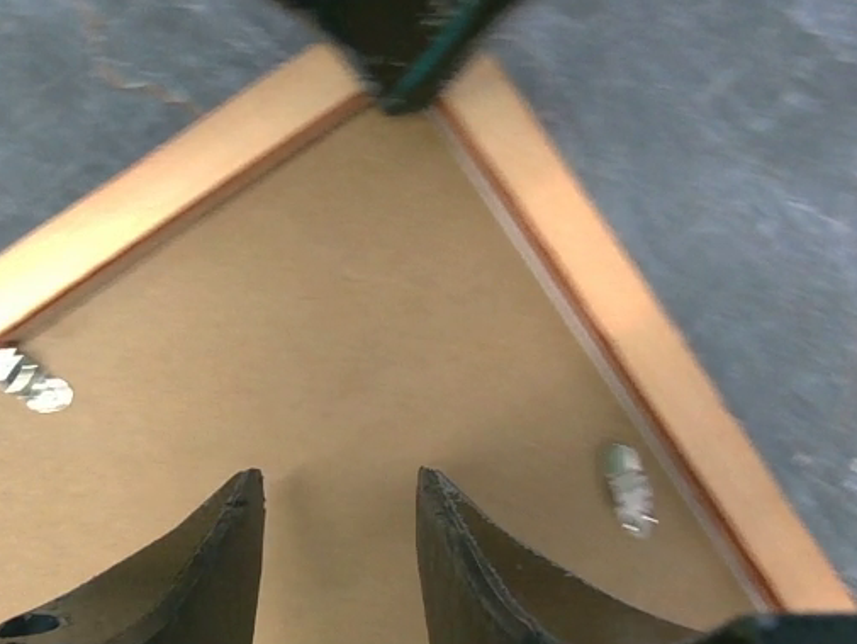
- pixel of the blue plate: not in the image
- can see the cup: no
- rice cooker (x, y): no rice cooker in this image
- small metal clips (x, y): (22, 378)
